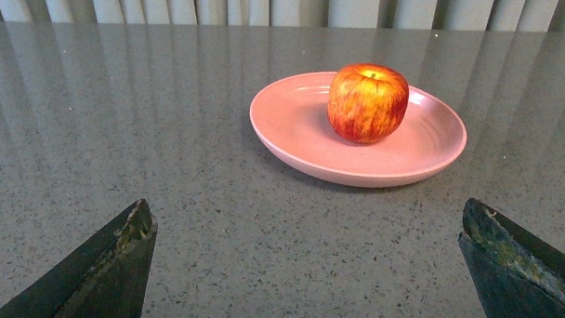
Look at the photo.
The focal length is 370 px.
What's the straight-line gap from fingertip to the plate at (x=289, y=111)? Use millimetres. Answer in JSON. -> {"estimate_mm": 286}
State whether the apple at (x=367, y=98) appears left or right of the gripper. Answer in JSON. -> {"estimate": "right"}
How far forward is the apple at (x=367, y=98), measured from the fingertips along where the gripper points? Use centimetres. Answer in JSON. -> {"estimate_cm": 19}
